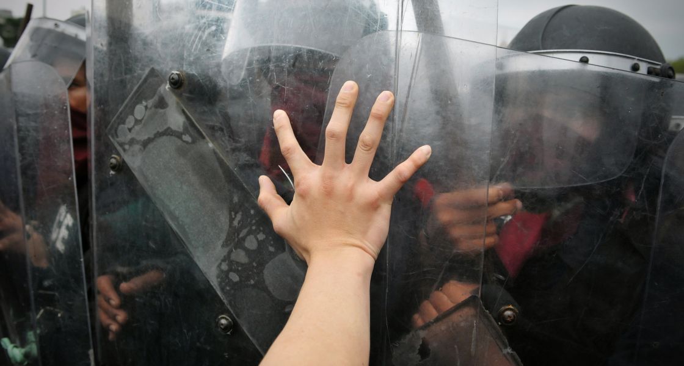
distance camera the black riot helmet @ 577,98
about 87cm
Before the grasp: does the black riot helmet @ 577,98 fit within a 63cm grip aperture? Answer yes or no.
yes
